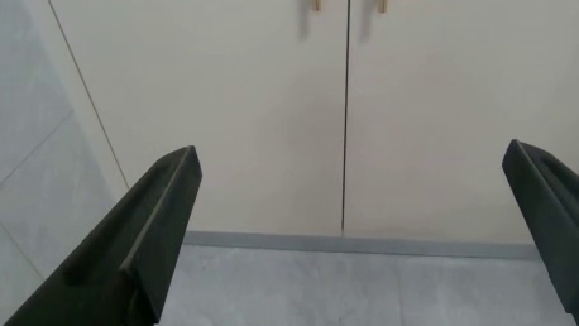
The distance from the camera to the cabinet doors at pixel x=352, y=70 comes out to 589 millimeters.
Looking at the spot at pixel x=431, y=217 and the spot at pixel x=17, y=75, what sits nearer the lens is the spot at pixel x=17, y=75.
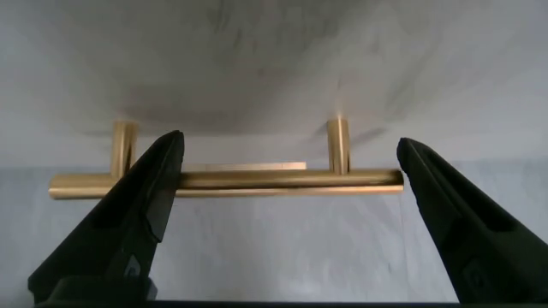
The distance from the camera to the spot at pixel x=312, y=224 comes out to 552 millimeters.
